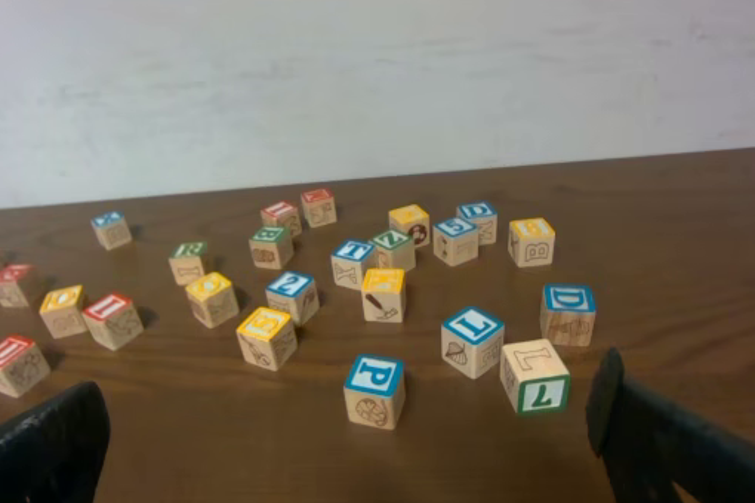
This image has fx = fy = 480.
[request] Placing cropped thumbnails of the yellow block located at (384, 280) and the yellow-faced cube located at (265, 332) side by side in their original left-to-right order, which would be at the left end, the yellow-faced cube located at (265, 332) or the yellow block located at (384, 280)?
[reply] the yellow-faced cube
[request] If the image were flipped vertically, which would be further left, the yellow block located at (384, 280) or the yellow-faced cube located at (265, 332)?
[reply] the yellow-faced cube
